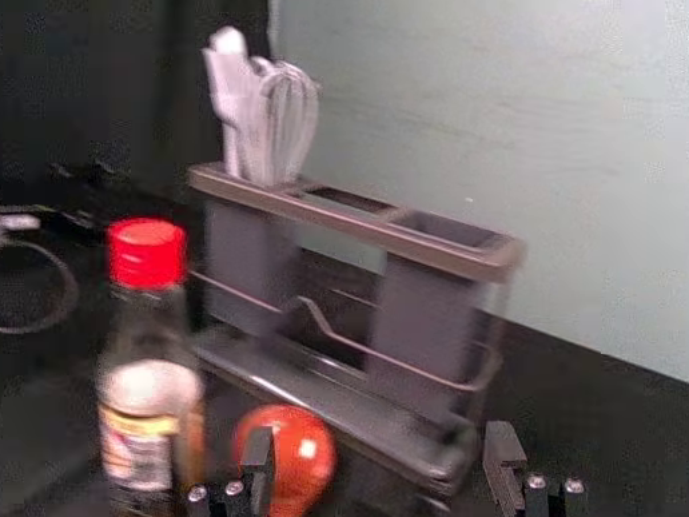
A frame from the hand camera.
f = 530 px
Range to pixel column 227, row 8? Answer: 90 centimetres
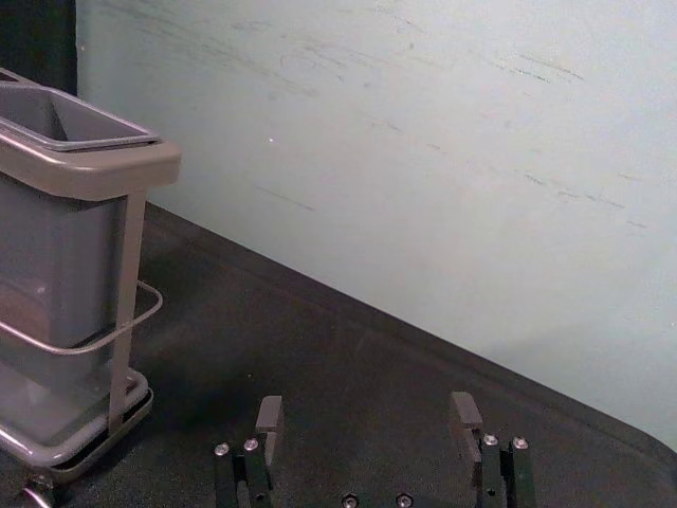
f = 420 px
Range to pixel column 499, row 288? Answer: 70 centimetres
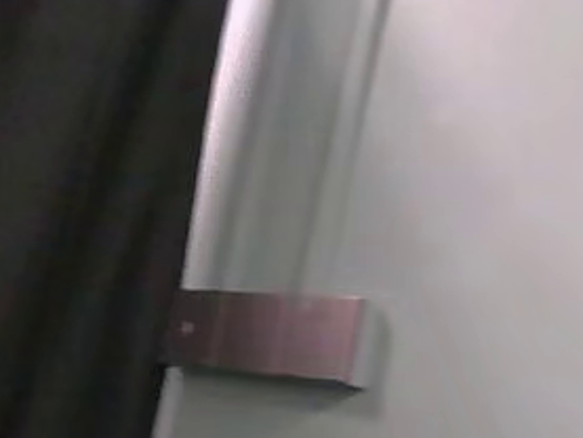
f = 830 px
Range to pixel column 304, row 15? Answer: 102 centimetres
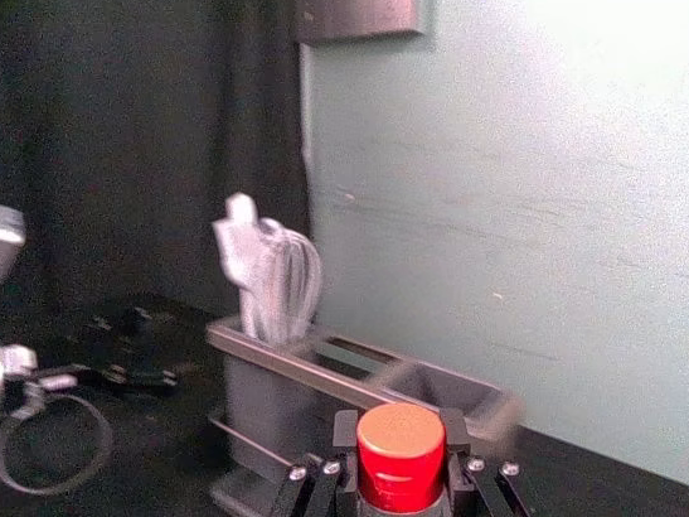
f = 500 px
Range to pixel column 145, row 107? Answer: 84 centimetres
